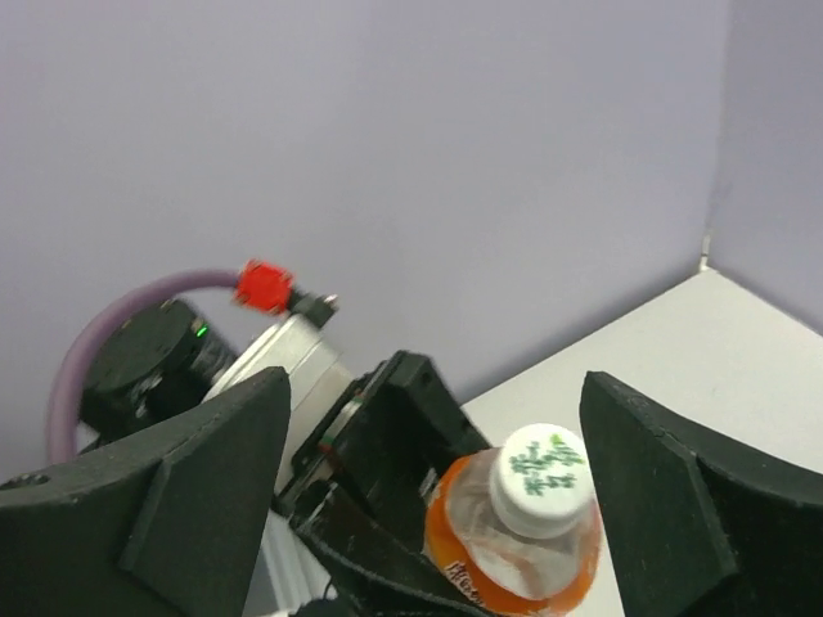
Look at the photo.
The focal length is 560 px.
Does the white cap at (542, 476) fall inside the right half of the frame?
Answer: yes
To slide the white cap at (542, 476) to the horizontal centre of the photo, which way should it move, right or left?
Answer: left
